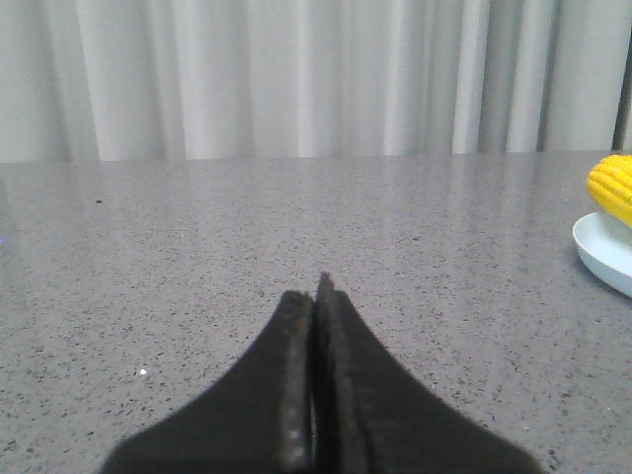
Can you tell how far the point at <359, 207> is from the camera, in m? Roughly 0.510 metres.
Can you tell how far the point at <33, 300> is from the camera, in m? Roughly 0.338 metres.
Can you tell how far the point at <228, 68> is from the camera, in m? Roughly 0.703 metres.
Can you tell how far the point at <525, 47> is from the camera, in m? Roughly 0.702 metres.
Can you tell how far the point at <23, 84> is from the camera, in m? Roughly 0.699 metres.
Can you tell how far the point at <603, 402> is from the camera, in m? Roughly 0.232 metres.
